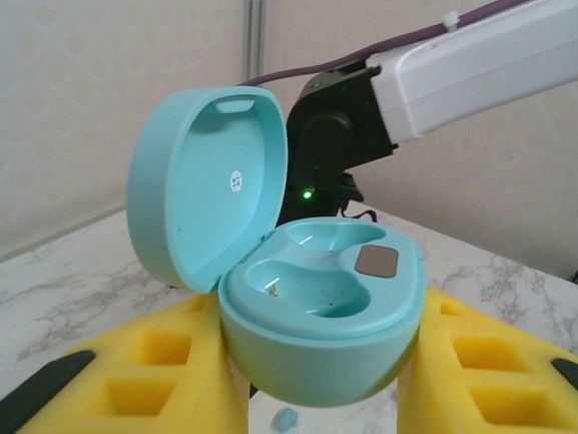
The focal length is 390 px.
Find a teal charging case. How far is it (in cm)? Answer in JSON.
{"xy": [321, 324], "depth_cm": 6.2}
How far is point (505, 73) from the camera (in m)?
0.247
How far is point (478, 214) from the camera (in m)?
0.757
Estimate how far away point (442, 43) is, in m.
0.248
